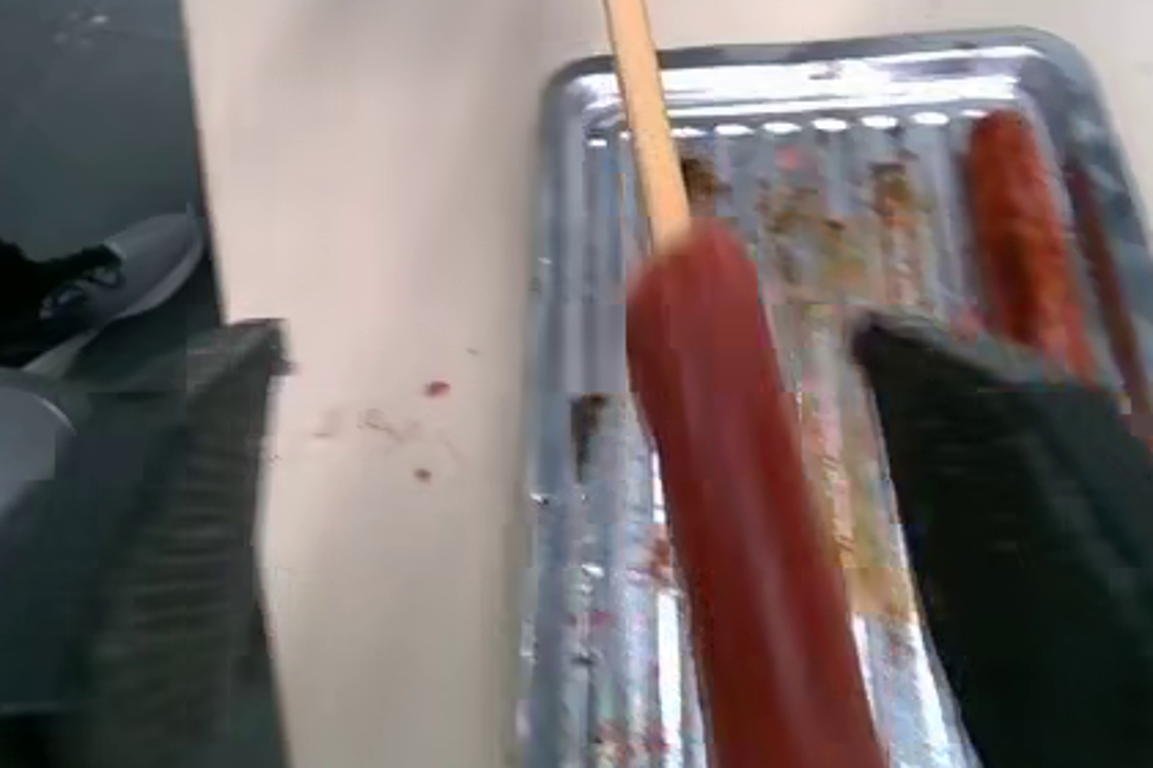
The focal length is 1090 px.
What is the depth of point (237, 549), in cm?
8.7
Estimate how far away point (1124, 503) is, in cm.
6.6
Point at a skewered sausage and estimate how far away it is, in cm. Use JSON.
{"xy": [745, 508], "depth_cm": 10.5}
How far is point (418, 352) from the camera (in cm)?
27.0
